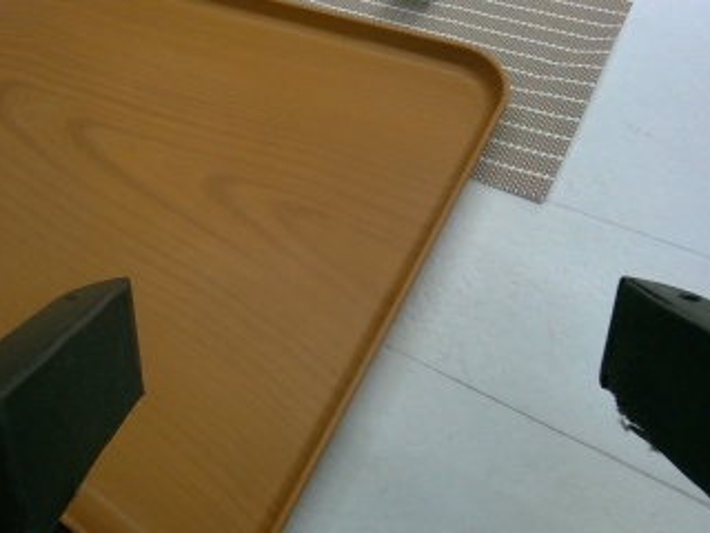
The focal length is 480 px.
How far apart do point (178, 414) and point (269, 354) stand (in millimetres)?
41

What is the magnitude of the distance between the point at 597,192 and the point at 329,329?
13.4cm

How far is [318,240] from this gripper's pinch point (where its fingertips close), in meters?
0.102

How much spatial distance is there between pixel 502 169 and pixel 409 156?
43 mm

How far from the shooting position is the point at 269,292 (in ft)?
0.661

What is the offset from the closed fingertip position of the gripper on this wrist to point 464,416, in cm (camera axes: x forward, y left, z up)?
(6.5, -3.8, -4.8)

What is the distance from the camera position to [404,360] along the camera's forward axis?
18.8 cm

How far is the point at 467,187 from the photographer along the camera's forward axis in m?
0.225

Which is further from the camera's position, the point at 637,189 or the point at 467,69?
the point at 467,69

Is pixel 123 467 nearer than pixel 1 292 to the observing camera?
Yes

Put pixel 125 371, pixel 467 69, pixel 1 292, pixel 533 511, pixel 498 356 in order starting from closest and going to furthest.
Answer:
pixel 125 371
pixel 533 511
pixel 498 356
pixel 1 292
pixel 467 69

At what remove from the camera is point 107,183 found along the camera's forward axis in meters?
0.237

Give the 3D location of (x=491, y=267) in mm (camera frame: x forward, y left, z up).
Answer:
(205, -57, 0)

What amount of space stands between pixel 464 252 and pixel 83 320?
164 mm

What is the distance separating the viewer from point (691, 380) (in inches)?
3.11

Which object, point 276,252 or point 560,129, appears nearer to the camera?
point 276,252

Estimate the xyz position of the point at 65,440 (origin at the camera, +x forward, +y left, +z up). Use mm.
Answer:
(67, 42, -25)

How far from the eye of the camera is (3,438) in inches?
2.13

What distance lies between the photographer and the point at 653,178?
8.70 inches

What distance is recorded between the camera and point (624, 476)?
16.6 cm

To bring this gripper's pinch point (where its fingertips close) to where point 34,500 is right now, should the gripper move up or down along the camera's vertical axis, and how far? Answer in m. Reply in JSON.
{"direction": "down", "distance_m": 0.024}

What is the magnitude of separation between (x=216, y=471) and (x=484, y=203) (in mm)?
157

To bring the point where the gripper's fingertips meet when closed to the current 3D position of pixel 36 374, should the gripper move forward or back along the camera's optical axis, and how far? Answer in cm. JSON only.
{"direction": "back", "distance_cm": 5.3}

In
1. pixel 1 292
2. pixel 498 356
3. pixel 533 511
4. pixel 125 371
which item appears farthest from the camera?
pixel 1 292

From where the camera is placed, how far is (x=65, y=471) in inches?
2.62

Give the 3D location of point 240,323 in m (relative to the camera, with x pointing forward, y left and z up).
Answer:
(0.196, 0.047, -0.023)
